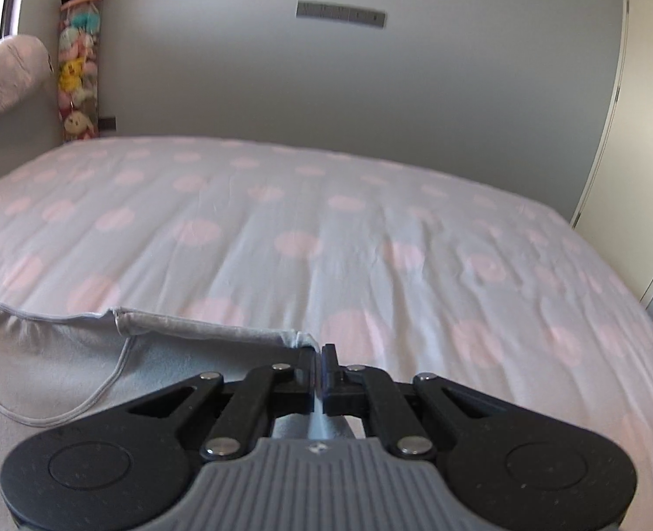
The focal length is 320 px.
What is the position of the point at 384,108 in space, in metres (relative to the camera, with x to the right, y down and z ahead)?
(0.289, -0.782, 1.488)

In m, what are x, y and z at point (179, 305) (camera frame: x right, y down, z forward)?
(-0.159, 0.043, 0.328)

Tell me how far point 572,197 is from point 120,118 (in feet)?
9.36

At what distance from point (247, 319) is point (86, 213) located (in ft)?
1.25

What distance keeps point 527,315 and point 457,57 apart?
1489 mm

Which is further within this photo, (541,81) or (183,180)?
(541,81)

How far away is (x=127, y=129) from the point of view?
5.222 ft

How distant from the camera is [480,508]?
0.04m

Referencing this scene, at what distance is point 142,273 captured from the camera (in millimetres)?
359

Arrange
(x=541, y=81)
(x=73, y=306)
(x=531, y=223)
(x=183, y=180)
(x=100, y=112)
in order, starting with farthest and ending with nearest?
(x=100, y=112)
(x=541, y=81)
(x=531, y=223)
(x=183, y=180)
(x=73, y=306)

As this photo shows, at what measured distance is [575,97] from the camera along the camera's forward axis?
1294 millimetres

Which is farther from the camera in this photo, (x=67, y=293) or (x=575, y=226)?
(x=575, y=226)

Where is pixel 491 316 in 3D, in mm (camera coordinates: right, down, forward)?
(215, 65, 387)

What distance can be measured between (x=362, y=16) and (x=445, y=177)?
103.1 cm

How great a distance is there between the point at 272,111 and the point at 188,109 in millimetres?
480

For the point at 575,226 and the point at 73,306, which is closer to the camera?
the point at 73,306

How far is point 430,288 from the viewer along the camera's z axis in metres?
0.42

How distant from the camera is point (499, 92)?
4.516 feet

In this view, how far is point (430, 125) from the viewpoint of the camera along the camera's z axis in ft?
4.96

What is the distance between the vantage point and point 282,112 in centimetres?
152.8

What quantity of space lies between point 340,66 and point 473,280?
1.38 metres

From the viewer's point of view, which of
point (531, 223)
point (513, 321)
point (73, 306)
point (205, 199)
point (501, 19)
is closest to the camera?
point (73, 306)

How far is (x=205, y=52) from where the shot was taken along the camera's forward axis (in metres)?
1.36
